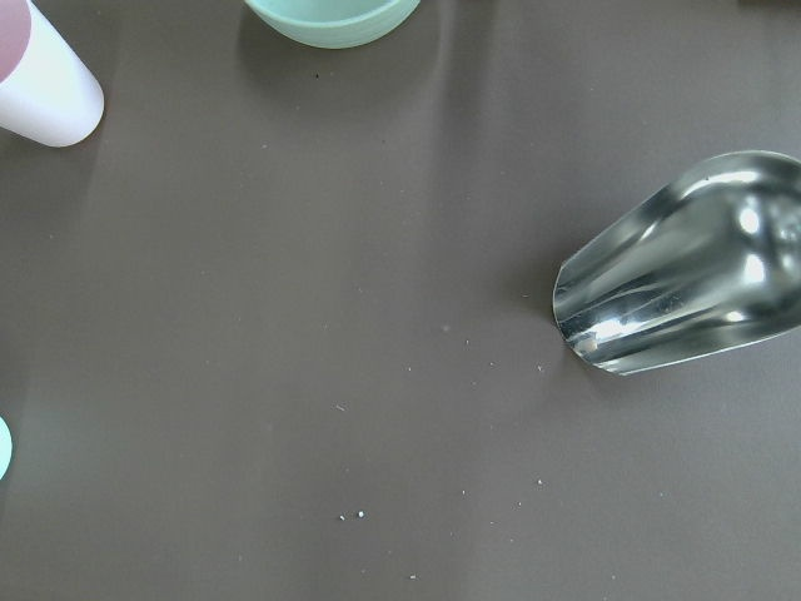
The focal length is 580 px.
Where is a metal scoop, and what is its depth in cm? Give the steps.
Position in the image: (690, 294)
Opposite edges: (664, 187), (707, 356)
Size in pixels = sqrt((707 - 664)^2 + (356 - 187)^2) = 174 px
Real size: about 9.2 cm
Distance from the camera = focal length * real size / size in pixels = 580 * 9.2 / 174 = 30.7 cm
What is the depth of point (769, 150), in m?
0.34
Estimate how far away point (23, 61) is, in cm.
31.2
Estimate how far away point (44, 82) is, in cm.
33.2
